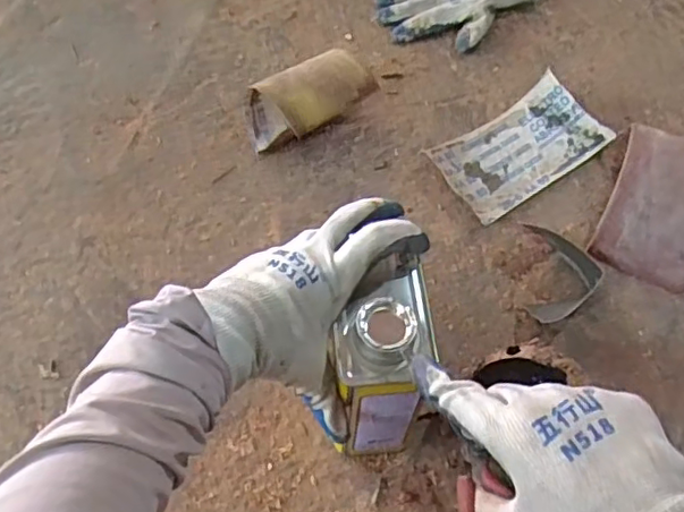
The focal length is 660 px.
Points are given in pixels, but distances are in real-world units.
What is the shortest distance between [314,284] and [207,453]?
0.739 feet

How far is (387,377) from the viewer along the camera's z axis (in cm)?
41.1

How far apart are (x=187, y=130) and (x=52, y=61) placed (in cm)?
19.2

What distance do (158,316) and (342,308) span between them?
12.2 cm

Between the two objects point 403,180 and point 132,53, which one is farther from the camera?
point 132,53

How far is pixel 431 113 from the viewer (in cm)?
74.3

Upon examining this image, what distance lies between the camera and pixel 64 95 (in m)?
0.721

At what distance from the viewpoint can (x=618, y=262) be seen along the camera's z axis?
2.105 feet

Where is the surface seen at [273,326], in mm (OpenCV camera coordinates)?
(-39, 41, 375)

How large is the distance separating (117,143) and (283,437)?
1.196 ft

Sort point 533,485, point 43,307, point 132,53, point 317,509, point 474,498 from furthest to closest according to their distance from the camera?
1. point 132,53
2. point 43,307
3. point 317,509
4. point 474,498
5. point 533,485

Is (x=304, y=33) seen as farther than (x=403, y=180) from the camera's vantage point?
Yes

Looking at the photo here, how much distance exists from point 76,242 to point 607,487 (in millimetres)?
523

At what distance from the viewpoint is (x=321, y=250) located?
41.7 cm

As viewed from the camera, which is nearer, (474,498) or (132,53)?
(474,498)

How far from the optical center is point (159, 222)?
2.146 feet

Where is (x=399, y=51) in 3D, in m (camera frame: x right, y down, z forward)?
(0.069, -0.245, 0.788)

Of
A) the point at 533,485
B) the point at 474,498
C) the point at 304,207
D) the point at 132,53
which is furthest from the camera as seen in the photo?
the point at 132,53

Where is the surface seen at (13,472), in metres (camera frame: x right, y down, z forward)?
(-0.132, 0.087, 0.260)

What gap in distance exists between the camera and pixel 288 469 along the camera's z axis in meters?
0.538

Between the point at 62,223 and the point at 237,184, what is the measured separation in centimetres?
17.7

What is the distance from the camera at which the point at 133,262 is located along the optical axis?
62.8 cm

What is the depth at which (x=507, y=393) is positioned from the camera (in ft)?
1.094
